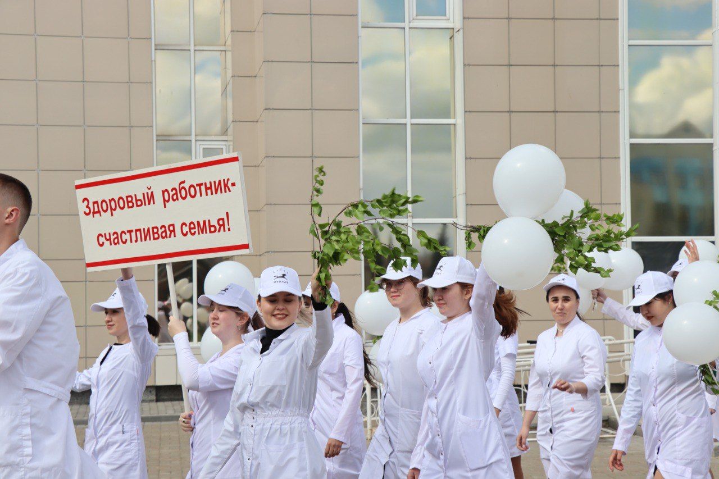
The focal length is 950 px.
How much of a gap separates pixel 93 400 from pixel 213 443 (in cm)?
123

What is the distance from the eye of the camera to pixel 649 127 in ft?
51.2

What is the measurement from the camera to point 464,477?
5.45 metres

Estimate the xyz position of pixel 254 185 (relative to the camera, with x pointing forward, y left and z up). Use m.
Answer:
(15.76, 1.73, 0.90)

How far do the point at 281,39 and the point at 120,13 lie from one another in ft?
9.11

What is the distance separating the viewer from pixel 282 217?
14883 mm

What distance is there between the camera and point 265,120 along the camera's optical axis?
49.0ft

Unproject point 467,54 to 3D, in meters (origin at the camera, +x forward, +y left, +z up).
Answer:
(15.20, -1.72, 2.94)

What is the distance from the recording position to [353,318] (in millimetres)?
8312

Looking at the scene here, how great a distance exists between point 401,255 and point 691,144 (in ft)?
41.8

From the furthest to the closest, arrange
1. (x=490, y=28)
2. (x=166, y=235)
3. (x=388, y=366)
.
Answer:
(x=490, y=28) > (x=388, y=366) > (x=166, y=235)

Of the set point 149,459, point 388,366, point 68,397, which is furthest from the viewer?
point 149,459

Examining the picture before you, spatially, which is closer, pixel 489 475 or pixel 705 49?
pixel 489 475

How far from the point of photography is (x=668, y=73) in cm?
1568

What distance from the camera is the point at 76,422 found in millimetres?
13859

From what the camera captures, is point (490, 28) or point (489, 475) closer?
point (489, 475)

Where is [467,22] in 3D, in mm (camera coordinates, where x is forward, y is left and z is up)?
(15148, -1708, 3442)

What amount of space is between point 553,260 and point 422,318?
2.13 metres

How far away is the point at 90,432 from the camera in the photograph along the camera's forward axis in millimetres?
6434

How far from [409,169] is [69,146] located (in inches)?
217

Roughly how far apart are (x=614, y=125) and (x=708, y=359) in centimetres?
990

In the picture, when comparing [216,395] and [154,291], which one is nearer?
[216,395]

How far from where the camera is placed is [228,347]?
6.13 meters
